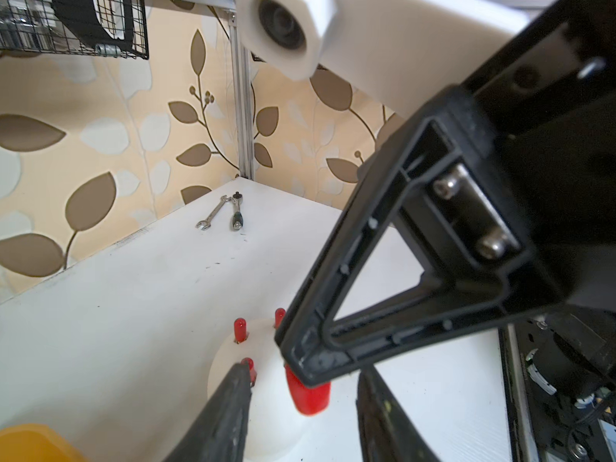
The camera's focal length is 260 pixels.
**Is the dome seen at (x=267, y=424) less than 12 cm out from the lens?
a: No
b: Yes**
a

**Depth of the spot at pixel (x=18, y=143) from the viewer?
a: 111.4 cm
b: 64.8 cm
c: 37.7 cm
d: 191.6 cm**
c

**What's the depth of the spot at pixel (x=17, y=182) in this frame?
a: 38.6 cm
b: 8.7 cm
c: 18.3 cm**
a

